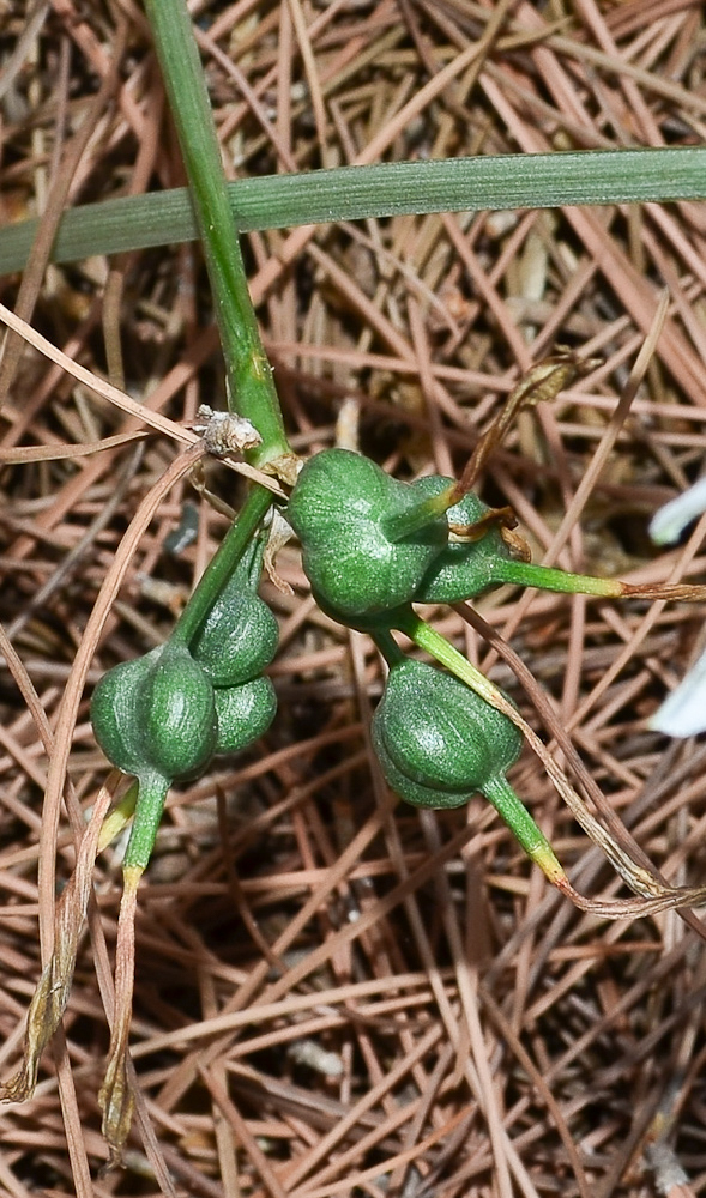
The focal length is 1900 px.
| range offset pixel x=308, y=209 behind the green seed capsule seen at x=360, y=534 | 0.026m |
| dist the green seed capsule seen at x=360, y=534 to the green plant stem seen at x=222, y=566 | 0.013m |
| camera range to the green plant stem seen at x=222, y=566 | 0.147m |
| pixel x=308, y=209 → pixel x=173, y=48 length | 0.019m |
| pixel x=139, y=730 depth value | 0.146m |
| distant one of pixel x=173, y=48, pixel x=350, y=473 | pixel x=173, y=48 |
